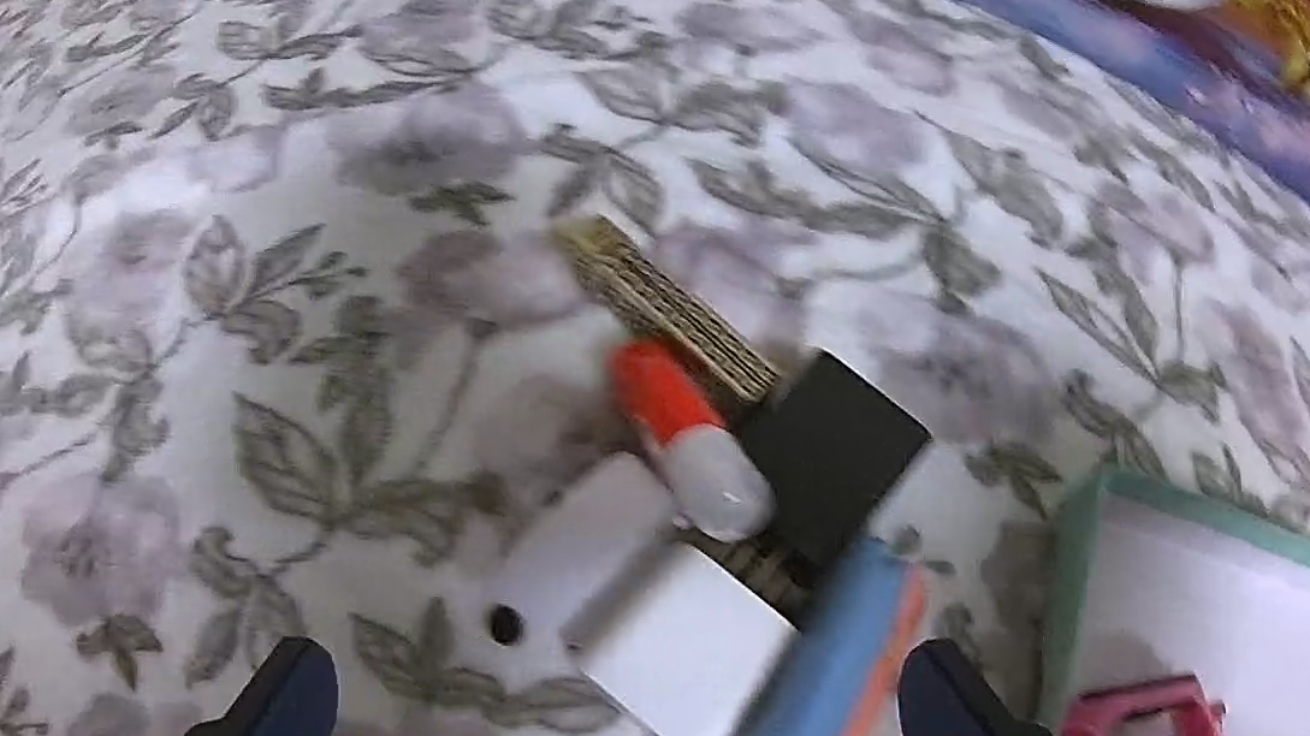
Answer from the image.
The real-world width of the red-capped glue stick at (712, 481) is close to 1.9 cm.
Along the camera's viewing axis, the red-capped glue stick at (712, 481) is 16.9 cm out.
